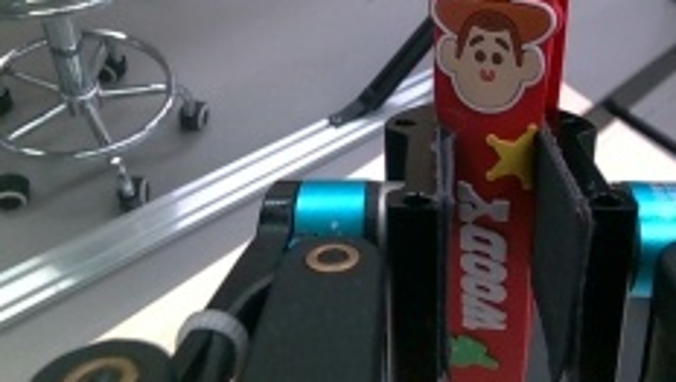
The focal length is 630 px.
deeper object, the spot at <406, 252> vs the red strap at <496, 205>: The red strap at <496, 205>
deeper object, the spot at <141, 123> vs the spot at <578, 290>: The spot at <141, 123>
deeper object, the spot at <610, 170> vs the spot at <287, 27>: The spot at <287, 27>
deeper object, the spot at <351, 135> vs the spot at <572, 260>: The spot at <351, 135>
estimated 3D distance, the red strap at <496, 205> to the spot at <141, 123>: 1229 millimeters
